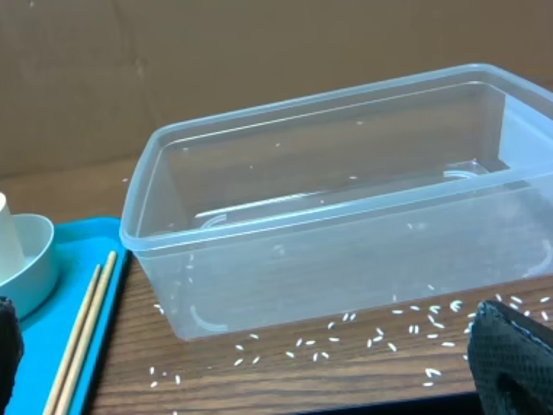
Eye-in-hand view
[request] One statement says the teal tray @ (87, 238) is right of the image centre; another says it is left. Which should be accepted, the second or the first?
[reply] The second
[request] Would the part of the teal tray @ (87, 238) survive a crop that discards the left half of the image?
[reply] No
